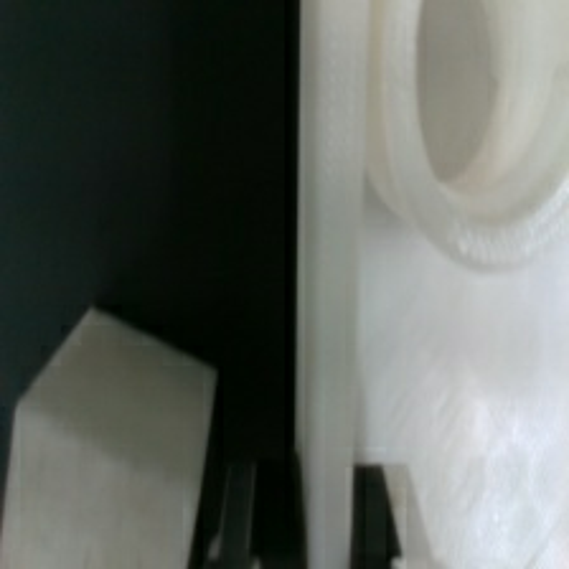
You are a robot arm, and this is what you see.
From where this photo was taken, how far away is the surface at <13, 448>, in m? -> Looks like 0.066 m.
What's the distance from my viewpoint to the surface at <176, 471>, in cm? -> Around 7.1 cm.
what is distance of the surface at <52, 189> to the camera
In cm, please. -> I'd say 9.0 cm.
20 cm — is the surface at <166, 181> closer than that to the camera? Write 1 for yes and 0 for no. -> 1
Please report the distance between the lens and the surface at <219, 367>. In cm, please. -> That's 9.8 cm.
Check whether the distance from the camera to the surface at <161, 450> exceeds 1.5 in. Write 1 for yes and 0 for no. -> 1
